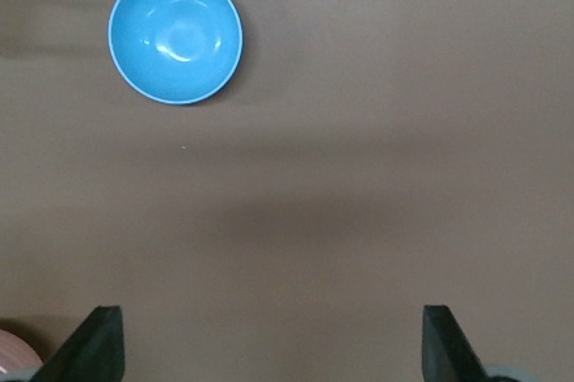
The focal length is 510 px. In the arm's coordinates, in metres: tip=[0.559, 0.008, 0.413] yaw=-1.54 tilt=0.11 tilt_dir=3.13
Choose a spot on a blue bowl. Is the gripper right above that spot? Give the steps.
Blue bowl: pixel (176, 26)
Where the gripper would land: (299, 106)
Gap right in the image ~ -0.129 m
Gap up in the image ~ 0.091 m
Image right, in the arm's axes = (cos(yaw), sin(yaw)) = (cos(-1.54), sin(-1.54)) = (0.031, -1.000)
Image up, in the arm's axes = (-sin(yaw), cos(yaw)) = (1.000, 0.031)
Move = gap right * image right + gap up * image up = -0.129 * (0.031, -1.000) + 0.091 * (1.000, 0.031) = (0.087, 0.132) m
Goal = tip + move = (0.559, 0.008) + (0.087, 0.132) = (0.646, 0.140) m
Distance to move = sqrt(0.087**2 + 0.132**2) = 0.158 m
Lined up (within 0.02 m)? 0.158 >= 0.02, so no
